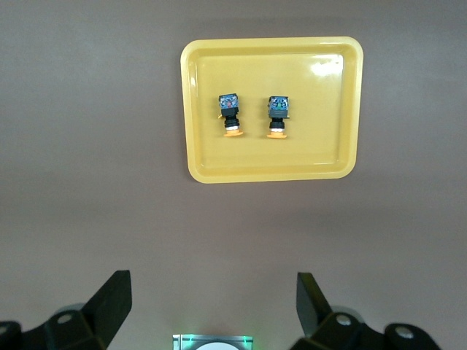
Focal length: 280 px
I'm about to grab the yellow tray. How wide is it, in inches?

13.1 inches

